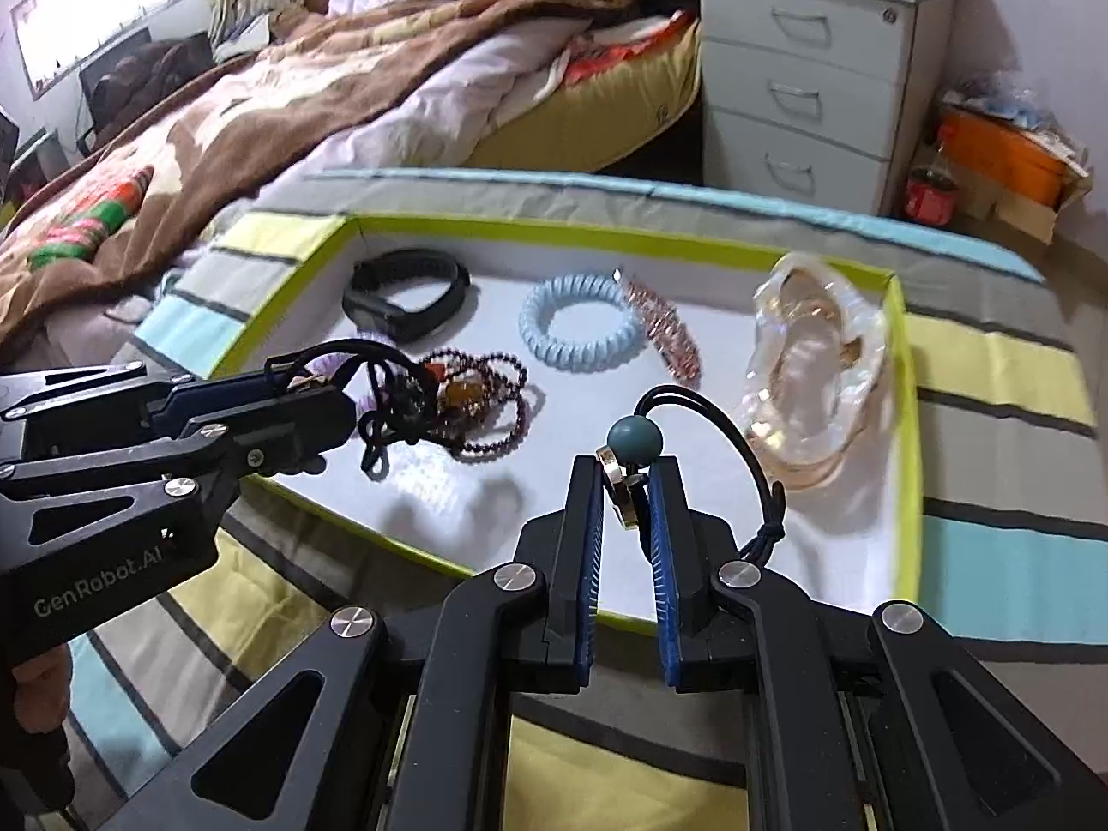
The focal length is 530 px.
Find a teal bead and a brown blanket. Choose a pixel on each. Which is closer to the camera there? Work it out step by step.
Teal bead: pixel (635, 441), depth ≈ 12.1 cm
Brown blanket: pixel (211, 143), depth ≈ 61.9 cm
Comparison: 12.1 < 61.9
Closer to the camera: teal bead
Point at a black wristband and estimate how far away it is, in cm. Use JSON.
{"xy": [368, 310], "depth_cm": 22.6}
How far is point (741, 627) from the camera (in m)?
0.07
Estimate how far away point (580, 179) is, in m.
0.32
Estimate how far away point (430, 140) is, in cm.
60.0
